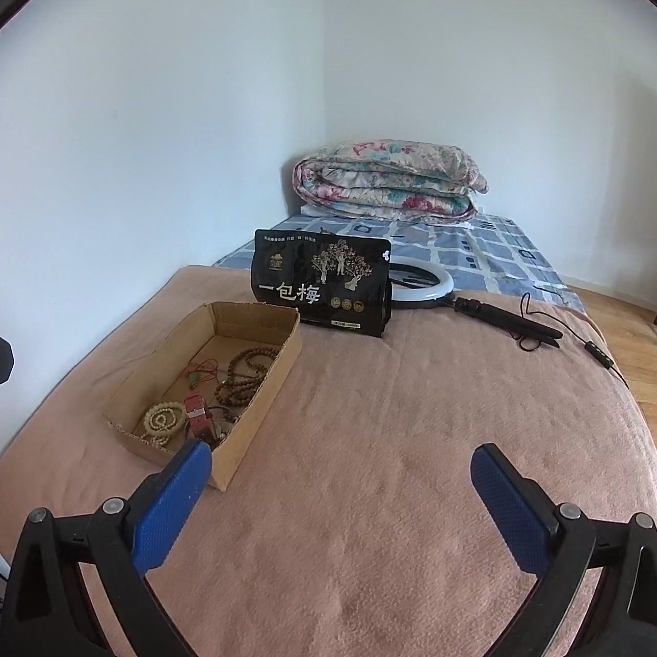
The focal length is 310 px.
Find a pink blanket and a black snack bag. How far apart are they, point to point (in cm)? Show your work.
Pink blanket: at (351, 537), depth ≈ 24.4 cm
Black snack bag: at (331, 277), depth ≈ 48.0 cm
Gap across the image ≈ 28.1 cm
Depth gap = 48.0 - 24.4 = 23.6 cm
Total distance = √(gap across the image² + depth gap²) = √(28.1² + 23.6²) = 36.7 cm
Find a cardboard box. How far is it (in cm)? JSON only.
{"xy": [218, 330], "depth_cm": 48.8}
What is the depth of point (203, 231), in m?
0.756
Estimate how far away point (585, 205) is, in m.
1.170
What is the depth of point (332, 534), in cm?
24.7
